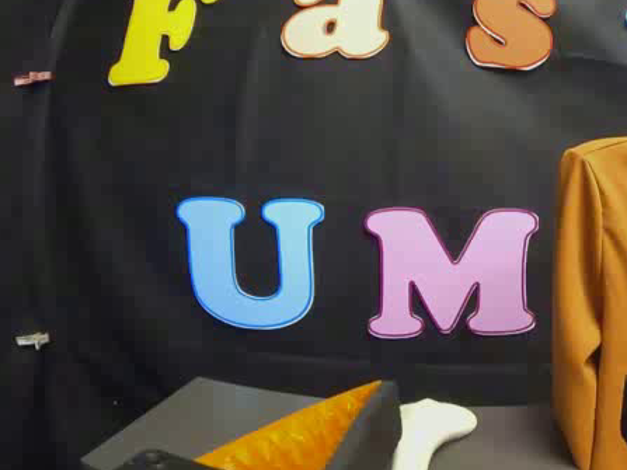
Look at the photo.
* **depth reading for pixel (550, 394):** 0.898 meters
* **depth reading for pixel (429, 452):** 0.447 meters
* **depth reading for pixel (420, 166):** 0.896 meters
